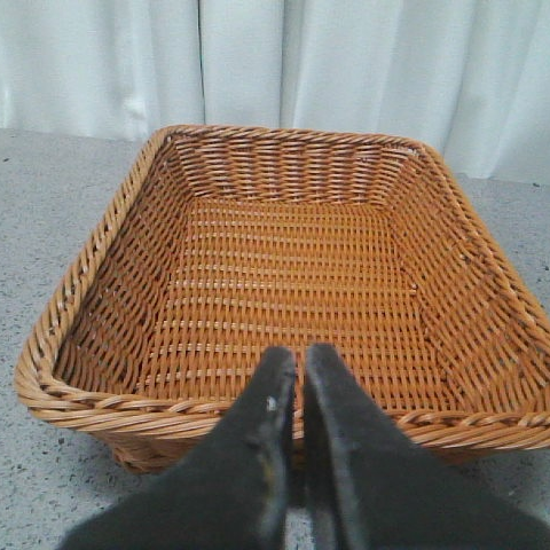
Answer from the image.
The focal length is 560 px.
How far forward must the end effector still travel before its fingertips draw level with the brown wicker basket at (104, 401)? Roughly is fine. 0.08 metres
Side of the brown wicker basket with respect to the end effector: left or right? left
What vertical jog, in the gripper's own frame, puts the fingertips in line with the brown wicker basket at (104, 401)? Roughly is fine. 0.05 metres down
